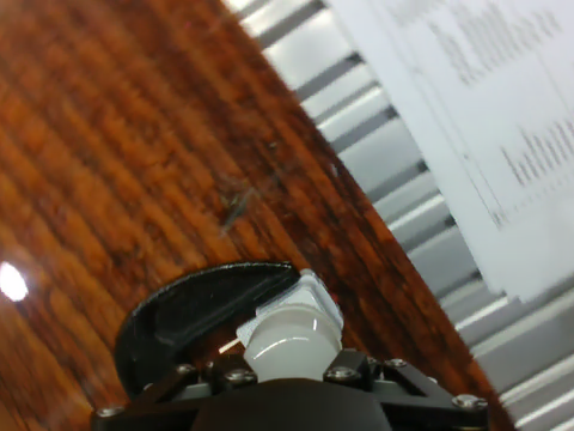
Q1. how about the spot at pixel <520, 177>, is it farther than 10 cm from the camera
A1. Yes.

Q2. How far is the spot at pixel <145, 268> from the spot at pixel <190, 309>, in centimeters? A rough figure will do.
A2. Around 4 cm.

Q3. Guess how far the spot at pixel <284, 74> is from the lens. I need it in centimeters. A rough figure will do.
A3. Around 34 cm.

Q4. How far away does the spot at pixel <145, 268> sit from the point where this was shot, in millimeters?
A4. Around 357 mm.

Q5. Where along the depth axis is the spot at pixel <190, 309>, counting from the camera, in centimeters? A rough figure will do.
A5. Around 35 cm.

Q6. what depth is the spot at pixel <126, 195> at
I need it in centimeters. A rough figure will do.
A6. Around 35 cm.

